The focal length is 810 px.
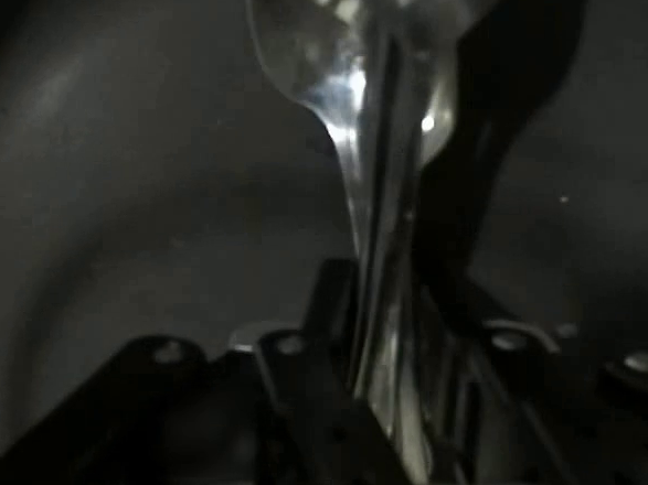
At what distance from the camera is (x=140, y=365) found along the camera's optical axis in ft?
0.390

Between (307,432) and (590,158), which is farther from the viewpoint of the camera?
(590,158)

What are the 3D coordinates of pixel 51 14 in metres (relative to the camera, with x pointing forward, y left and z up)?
(0.147, 0.052, 0.043)

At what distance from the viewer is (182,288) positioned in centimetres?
17.0

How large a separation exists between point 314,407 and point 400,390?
2.06 inches

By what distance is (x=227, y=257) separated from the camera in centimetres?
16.9

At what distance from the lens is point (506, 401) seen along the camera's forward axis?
11.5 cm

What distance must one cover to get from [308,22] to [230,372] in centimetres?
6.4

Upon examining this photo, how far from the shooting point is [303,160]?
16.5cm

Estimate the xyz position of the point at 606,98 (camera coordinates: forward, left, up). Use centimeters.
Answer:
(16.3, -5.4, 2.8)

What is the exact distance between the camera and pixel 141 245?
16.6 centimetres

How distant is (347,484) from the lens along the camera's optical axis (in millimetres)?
90

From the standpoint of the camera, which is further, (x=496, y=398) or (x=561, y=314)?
(x=561, y=314)

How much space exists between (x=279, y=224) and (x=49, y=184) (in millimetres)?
48

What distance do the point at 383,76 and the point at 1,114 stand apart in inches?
2.91

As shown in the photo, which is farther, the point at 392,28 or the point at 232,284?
the point at 232,284

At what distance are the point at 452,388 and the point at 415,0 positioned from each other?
0.219 ft

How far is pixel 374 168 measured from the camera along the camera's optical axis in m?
0.149

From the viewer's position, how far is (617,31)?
0.512 ft

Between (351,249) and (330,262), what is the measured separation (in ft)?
0.036

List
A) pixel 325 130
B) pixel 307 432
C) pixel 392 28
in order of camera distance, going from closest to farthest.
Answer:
pixel 307 432, pixel 392 28, pixel 325 130

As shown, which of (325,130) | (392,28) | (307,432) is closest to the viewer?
(307,432)

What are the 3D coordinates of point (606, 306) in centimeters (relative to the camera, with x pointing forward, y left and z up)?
(17.7, -5.8, -1.3)
